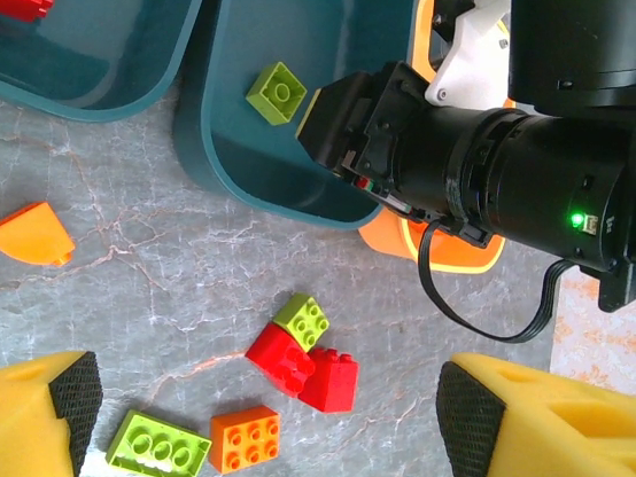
Is the orange lego at 32,236's pixel x-coordinate greater than half the image width?
A. yes B. no
Answer: B
Split the photo with one vertical cut so the orange lego at 32,236 and the green lego at 277,95 land in different parts: is the green lego at 277,95 in the right or left part?
A. right B. left
Answer: A
In top-left-origin pixel coordinates, is the y of the green lego at 277,95 minus the y of the red lego at 277,354 positive or negative?
A. positive B. negative
Answer: B
